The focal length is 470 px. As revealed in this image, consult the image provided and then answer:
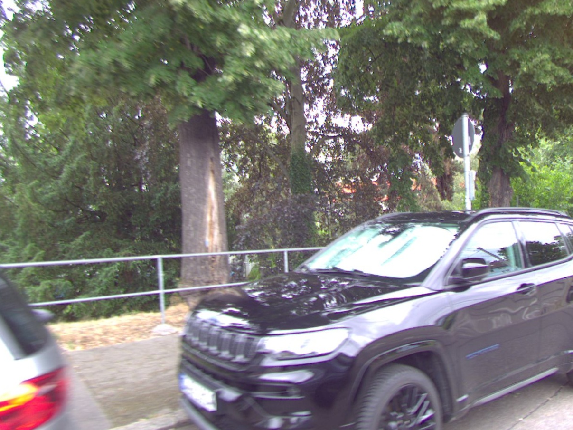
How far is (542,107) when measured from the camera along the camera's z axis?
11315mm

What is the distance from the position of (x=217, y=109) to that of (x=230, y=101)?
26 centimetres

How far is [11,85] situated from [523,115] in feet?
37.6

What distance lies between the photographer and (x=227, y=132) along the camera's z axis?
50.3ft

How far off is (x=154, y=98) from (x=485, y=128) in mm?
8390

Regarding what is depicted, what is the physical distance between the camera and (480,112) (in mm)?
12388

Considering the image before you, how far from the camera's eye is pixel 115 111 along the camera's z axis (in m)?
16.4

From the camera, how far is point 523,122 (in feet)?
40.0

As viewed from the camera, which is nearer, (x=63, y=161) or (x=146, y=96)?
(x=146, y=96)

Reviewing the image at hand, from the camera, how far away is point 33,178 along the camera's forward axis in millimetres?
15911

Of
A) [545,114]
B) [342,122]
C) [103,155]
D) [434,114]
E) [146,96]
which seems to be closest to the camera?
[146,96]

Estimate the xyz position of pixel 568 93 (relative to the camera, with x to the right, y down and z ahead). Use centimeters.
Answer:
(695, -286, 1124)

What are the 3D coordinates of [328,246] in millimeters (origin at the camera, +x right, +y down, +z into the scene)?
(393, 277, 4342)

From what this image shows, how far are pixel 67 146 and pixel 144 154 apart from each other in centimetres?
292

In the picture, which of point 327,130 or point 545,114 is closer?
point 545,114

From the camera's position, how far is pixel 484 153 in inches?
458

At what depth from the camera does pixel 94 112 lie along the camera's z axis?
1624cm

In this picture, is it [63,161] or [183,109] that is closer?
[183,109]

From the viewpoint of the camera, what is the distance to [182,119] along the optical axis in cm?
719

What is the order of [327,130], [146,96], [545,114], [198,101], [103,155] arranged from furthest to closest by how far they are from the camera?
[327,130]
[103,155]
[545,114]
[146,96]
[198,101]

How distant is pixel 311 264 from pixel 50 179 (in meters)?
13.9

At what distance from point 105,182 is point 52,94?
8639 millimetres

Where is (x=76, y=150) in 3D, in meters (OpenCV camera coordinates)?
(-7.03, -2.07, 16.20)
